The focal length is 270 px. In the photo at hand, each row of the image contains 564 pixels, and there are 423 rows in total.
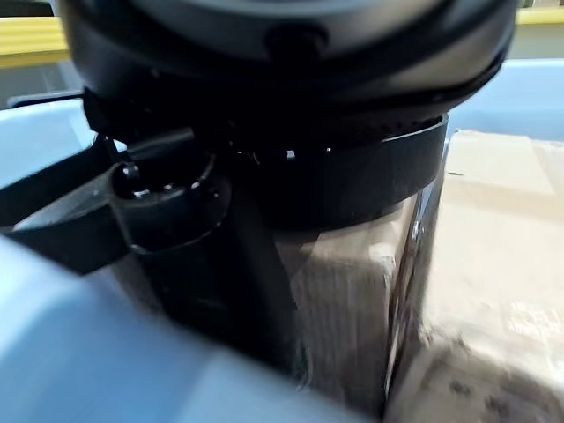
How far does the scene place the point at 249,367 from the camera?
0.259ft

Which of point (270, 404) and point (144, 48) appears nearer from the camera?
point (144, 48)

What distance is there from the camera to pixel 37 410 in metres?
0.07

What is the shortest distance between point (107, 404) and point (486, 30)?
131 millimetres

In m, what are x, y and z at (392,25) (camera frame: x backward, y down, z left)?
(-0.049, -0.036, -0.021)

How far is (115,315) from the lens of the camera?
100 millimetres

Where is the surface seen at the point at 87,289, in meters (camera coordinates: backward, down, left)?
(-0.109, 0.029, 0.079)

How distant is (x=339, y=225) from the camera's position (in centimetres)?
8.1

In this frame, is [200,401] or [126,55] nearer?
[126,55]

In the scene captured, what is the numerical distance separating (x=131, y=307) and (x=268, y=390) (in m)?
0.06

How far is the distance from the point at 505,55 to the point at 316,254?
0.230ft

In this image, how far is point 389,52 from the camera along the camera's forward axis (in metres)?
0.05

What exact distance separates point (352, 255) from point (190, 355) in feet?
0.18

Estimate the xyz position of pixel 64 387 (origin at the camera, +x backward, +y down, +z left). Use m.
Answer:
(-0.078, 0.051, 0.064)

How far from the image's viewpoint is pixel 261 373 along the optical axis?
3.16 inches

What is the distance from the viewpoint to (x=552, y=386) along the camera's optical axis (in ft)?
0.24

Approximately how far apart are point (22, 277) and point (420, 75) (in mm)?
144

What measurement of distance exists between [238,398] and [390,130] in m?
0.09

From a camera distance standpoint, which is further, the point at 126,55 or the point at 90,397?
the point at 90,397

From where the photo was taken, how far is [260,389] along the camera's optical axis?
0.08 m

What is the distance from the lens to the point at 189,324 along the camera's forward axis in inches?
2.90
